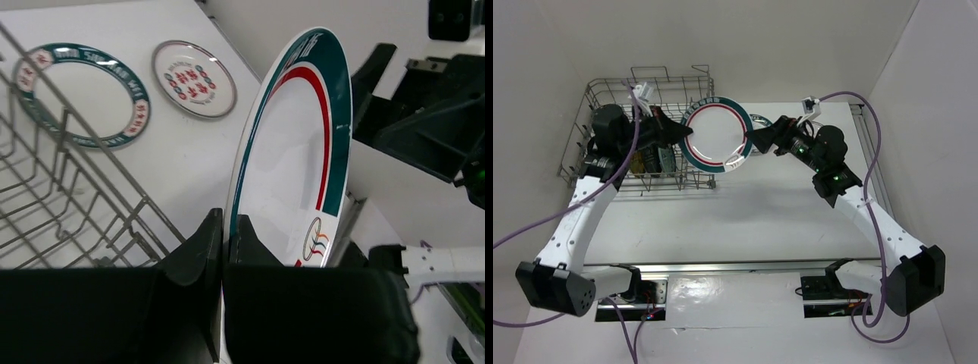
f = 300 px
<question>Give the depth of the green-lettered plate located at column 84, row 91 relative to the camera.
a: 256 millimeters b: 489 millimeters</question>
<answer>b</answer>
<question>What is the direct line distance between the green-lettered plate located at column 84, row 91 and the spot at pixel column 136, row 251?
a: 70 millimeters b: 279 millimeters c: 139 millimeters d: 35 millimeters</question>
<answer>b</answer>
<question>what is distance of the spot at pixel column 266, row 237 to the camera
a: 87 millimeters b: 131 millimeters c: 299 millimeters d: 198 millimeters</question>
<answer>d</answer>
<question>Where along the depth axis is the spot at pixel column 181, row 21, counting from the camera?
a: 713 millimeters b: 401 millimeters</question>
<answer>a</answer>
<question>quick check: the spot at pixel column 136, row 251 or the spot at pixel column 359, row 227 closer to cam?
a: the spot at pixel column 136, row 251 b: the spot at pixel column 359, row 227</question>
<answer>a</answer>
